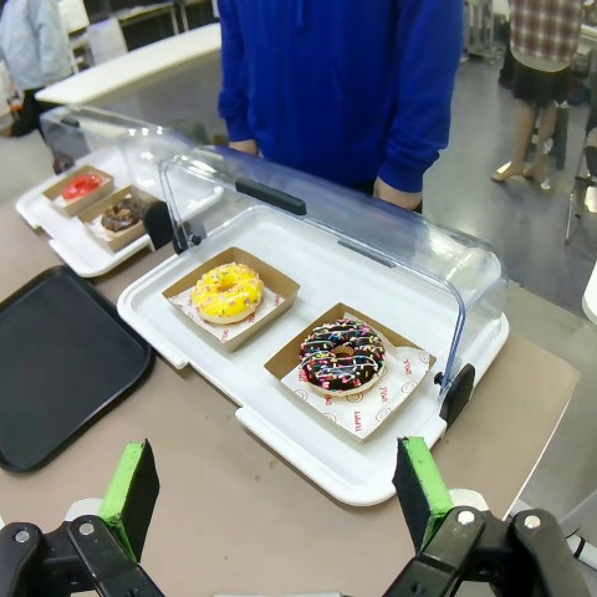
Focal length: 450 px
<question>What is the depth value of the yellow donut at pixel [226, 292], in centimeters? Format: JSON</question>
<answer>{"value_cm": 57.2}</answer>
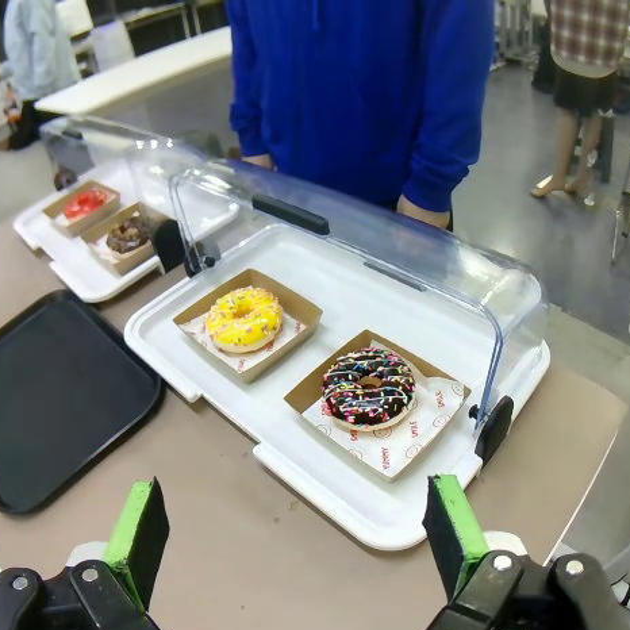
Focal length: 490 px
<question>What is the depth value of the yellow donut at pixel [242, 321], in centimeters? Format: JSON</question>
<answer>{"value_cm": 56.9}</answer>
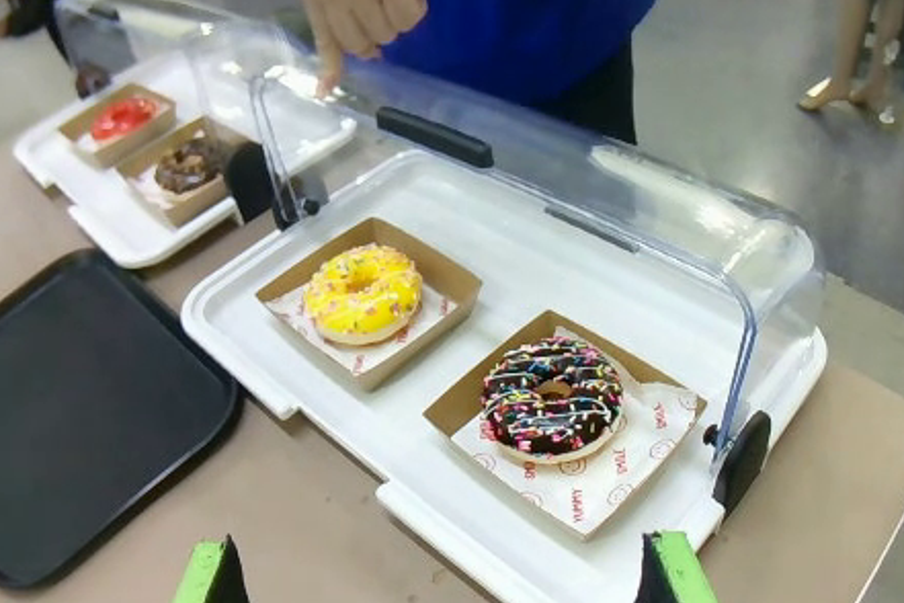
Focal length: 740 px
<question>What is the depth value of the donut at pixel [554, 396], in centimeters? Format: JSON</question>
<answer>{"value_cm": 49.0}</answer>
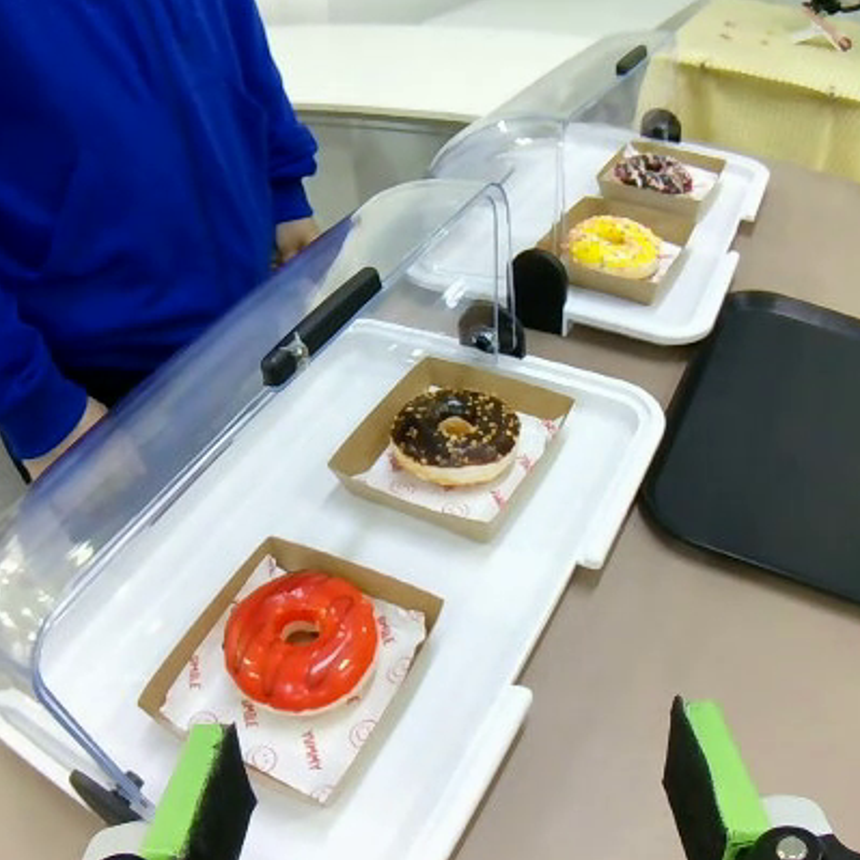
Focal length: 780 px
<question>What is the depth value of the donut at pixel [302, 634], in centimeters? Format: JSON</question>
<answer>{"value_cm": 45.7}</answer>
